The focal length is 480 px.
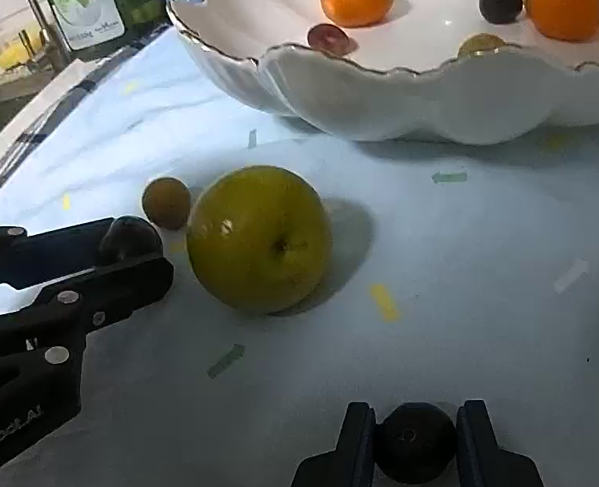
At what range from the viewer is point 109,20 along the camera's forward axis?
15.54 inches

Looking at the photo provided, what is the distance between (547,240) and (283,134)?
0.444 feet

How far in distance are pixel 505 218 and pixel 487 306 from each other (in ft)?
0.129

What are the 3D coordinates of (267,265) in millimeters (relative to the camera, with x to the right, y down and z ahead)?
(-10, 6, 145)

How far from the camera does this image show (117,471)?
14.2cm

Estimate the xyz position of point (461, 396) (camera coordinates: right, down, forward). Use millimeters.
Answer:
(45, 43, 127)

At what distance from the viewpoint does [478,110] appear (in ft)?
0.475

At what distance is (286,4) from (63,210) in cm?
18.9

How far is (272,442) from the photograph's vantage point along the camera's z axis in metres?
0.135

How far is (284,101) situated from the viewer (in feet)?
0.589

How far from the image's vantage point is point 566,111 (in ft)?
0.478

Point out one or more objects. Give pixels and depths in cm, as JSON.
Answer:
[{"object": "apple", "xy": [259, 238], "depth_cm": 14.2}, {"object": "small dark round fruit", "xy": [416, 442], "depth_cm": 10.8}]

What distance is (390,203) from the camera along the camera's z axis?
0.184m

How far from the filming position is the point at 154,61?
350 mm

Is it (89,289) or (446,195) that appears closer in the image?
(89,289)

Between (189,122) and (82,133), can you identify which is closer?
(189,122)

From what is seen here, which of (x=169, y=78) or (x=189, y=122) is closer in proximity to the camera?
(x=189, y=122)

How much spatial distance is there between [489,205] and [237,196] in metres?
0.093
